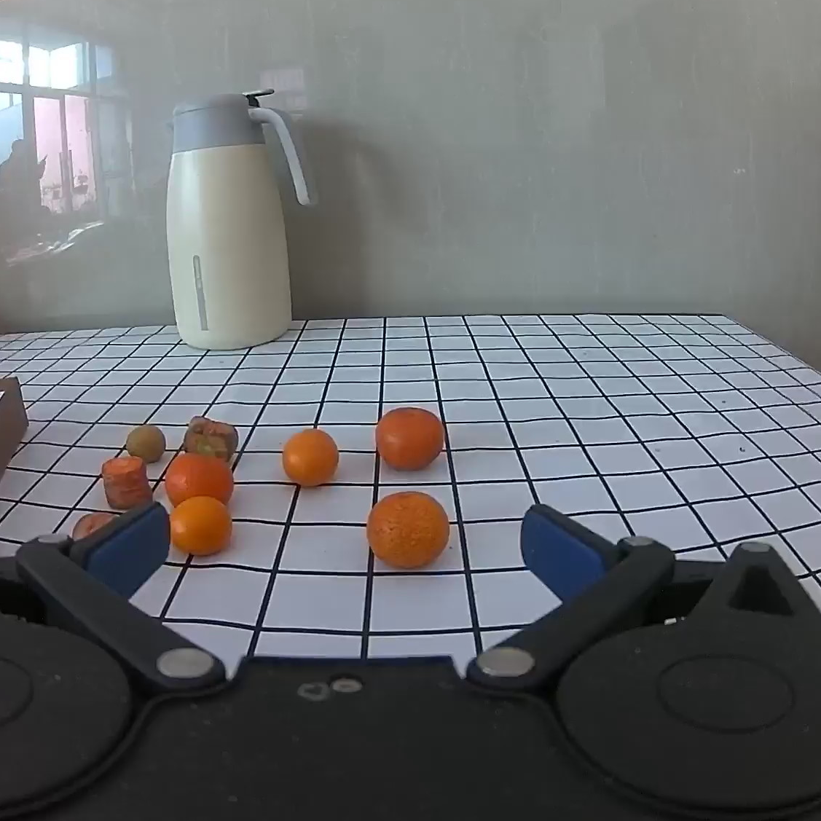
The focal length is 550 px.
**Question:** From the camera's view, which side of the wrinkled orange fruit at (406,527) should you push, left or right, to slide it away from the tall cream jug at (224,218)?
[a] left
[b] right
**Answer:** a

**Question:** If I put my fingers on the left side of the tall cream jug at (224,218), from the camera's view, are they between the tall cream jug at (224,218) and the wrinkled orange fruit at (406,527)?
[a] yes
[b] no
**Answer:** b

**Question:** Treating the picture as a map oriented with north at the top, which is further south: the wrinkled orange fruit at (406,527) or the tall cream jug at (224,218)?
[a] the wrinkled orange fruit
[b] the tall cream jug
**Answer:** a

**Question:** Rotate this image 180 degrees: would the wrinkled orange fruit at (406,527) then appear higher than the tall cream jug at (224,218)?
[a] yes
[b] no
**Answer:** a

